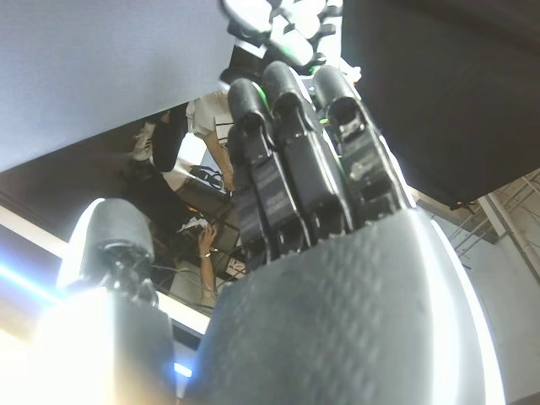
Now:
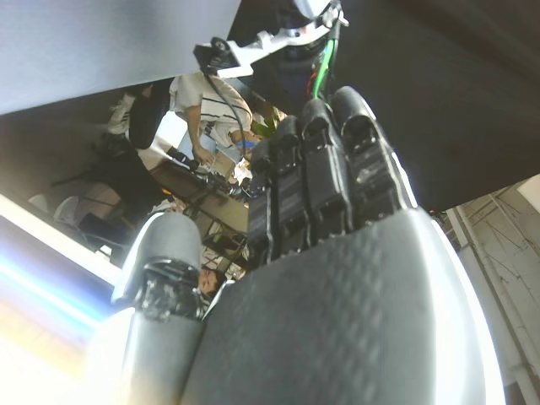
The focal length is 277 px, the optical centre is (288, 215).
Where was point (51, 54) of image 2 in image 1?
[68, 100]
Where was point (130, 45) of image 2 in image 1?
[139, 80]
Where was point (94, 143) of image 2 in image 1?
[121, 171]
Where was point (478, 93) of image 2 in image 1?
[493, 76]
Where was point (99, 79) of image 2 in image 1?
[114, 115]
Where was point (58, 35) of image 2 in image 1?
[72, 82]
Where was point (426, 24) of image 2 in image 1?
[428, 14]
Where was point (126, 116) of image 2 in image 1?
[149, 143]
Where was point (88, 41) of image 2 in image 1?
[99, 83]
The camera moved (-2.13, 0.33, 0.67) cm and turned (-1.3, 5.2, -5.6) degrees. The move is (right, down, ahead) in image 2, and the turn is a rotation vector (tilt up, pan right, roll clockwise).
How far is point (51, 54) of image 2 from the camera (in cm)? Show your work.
In image 1: (68, 100)
Lens distortion: too large to triangulate
Estimated depth ≈ 31.8 cm
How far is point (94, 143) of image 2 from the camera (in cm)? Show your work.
In image 1: (121, 171)
Lens distortion: small
Corrected for the turn = (121, 171) rotated by (1.3, -5.2, 5.6) degrees = (90, 143)
Parallax in x = 90 − 94 = -4 px, too small to triangulate
Estimated depth ≈ 185.3 cm
